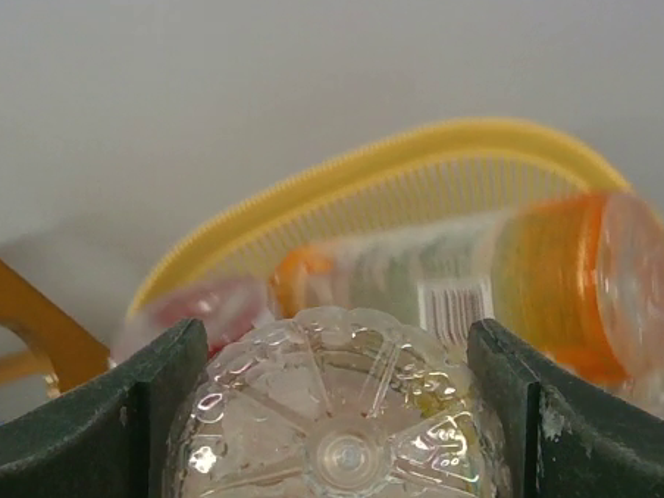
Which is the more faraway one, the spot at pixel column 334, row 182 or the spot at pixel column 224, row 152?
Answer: The spot at pixel column 224, row 152.
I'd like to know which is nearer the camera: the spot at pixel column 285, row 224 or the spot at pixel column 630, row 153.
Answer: The spot at pixel column 285, row 224.
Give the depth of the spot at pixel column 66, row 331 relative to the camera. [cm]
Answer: Around 47.6 cm.
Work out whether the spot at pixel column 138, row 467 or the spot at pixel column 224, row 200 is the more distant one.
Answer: The spot at pixel column 224, row 200.
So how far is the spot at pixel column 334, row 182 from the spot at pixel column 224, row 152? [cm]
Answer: Around 13.9 cm.
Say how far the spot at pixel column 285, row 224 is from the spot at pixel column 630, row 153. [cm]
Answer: Around 33.2 cm.
